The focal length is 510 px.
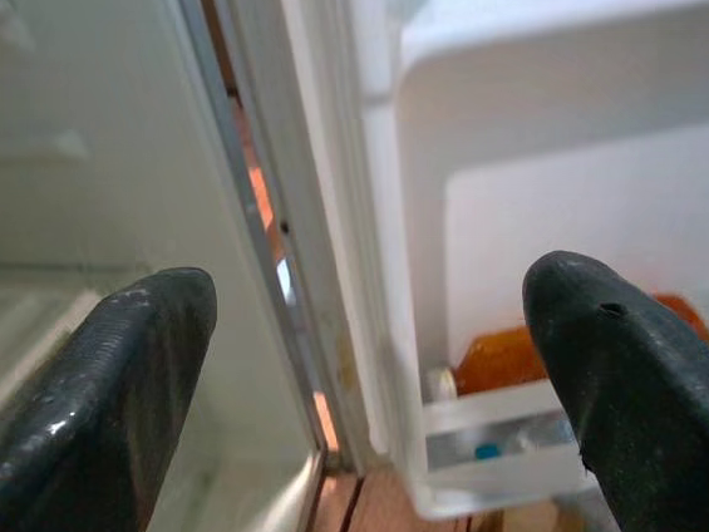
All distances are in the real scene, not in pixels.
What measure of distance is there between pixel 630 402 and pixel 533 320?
30 mm

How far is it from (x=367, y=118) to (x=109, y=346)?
0.475ft

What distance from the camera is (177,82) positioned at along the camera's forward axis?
26.4 centimetres

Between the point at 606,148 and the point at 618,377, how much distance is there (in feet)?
0.869

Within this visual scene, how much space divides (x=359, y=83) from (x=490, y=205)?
6.47 inches

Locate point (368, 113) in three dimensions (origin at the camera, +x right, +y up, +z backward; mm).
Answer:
(5, 56, -187)

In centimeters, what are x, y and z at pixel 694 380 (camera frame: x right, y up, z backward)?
(4.0, -1.4, -6.1)

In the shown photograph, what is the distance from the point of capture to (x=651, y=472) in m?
0.068

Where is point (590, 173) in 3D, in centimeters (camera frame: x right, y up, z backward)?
(14.2, 5.6, -31.0)

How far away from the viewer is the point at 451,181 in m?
0.307

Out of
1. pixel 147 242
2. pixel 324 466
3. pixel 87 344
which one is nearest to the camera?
pixel 87 344

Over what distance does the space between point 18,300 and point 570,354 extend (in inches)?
13.08

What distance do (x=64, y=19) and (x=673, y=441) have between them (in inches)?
12.10

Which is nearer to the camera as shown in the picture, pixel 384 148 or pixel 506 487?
pixel 384 148

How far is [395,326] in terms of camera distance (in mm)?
254

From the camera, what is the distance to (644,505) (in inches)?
2.77

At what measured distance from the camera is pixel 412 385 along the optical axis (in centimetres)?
28.4

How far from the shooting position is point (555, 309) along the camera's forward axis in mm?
90

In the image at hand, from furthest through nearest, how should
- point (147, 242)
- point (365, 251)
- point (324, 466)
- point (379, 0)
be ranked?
point (324, 466) > point (147, 242) > point (365, 251) > point (379, 0)

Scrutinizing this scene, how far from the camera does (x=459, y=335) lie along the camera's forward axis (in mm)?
385

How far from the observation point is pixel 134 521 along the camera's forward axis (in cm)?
6.8

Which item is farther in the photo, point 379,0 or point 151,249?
point 151,249

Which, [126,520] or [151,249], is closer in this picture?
[126,520]
